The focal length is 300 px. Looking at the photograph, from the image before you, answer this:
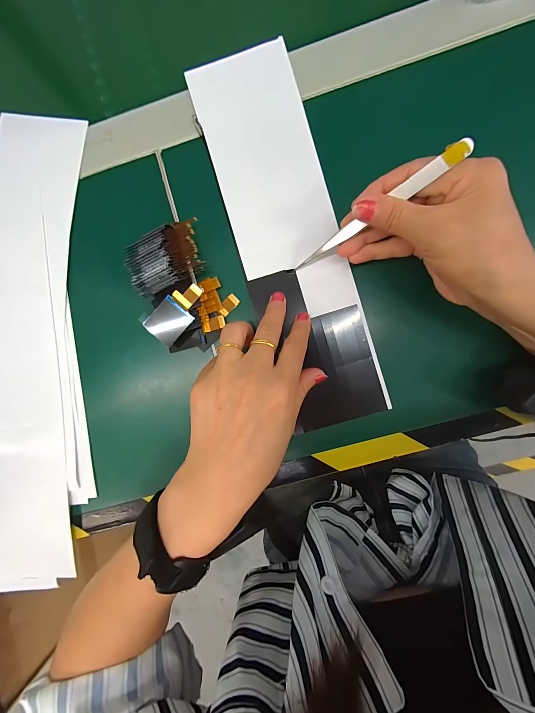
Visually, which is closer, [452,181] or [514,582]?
[452,181]

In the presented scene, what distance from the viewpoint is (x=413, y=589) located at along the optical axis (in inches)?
10.68

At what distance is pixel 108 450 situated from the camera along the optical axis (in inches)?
10.76

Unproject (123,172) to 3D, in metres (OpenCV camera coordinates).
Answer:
(-0.125, -0.161, 0.259)

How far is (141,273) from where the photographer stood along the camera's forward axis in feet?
0.737

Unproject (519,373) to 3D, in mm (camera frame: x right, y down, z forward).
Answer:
(170, 11, 201)

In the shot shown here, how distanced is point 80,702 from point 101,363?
0.753 ft

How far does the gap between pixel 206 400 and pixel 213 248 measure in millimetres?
132

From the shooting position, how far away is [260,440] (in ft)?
0.613

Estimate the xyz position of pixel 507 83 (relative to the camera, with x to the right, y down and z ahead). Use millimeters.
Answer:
(657, -748, 816)

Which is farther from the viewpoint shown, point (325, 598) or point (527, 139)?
point (527, 139)

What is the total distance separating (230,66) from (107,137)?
0.118 m

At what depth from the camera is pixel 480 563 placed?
0.716 feet

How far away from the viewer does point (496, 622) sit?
0.594ft

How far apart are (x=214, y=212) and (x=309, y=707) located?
33.8 cm

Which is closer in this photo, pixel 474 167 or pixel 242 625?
pixel 474 167

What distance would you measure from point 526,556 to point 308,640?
15.9 cm

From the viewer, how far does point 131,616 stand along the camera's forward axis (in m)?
0.202

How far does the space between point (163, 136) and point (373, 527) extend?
17.09 inches

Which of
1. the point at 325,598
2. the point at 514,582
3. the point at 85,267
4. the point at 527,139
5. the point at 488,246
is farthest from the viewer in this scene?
the point at 527,139

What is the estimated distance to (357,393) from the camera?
24.7cm

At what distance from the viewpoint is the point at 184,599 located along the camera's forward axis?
3.328ft

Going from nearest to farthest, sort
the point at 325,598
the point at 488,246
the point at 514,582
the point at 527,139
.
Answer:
the point at 488,246 < the point at 514,582 < the point at 325,598 < the point at 527,139
